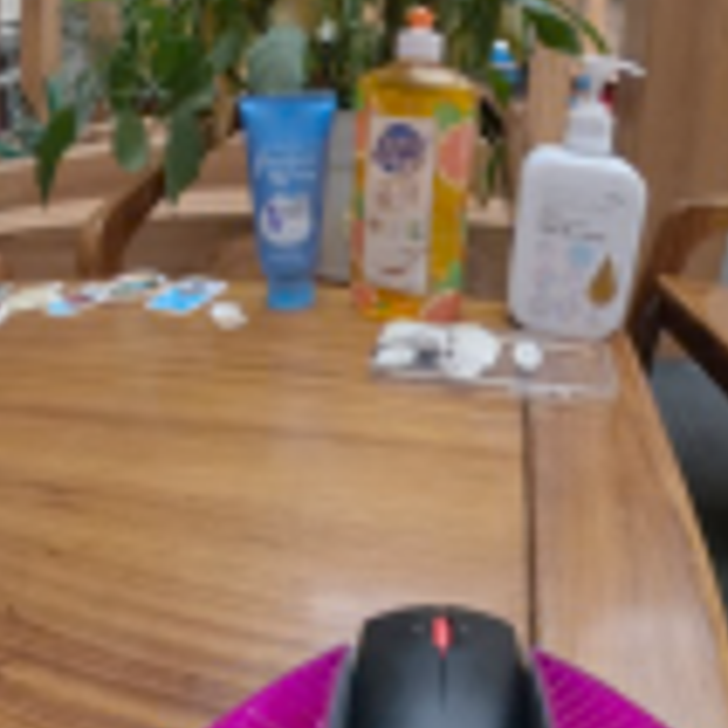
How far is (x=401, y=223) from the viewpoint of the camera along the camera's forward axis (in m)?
0.40

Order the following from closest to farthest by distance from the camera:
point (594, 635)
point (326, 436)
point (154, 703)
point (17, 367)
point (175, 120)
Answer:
point (154, 703) < point (594, 635) < point (326, 436) < point (17, 367) < point (175, 120)

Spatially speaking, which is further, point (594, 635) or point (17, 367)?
point (17, 367)

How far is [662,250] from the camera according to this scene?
100.2cm

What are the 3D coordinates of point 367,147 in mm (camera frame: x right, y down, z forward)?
(0, -144, 382)

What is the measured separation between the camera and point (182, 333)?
426mm

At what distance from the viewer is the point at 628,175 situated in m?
0.35

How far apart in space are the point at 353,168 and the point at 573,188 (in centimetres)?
14.7

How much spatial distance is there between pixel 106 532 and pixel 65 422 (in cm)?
10.7

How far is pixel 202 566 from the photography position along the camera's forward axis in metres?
0.23

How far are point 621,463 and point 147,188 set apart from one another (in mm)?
881

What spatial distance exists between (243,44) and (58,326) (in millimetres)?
485

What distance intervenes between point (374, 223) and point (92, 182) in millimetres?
1994

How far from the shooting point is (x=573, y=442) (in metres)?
0.30

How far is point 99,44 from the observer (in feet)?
16.20

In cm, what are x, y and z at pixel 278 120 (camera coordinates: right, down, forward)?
(-6.3, -17.2, 39.6)

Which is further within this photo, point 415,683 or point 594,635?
point 594,635

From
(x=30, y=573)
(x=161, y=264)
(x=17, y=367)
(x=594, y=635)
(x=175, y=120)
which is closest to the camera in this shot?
(x=594, y=635)

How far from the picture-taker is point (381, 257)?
1.357 ft

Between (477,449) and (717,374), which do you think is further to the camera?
(717,374)

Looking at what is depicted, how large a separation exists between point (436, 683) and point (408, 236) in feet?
1.03

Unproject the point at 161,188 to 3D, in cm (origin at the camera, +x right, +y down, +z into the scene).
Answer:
(-35.7, -31.1, 97.9)

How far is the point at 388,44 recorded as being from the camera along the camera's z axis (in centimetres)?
72.5
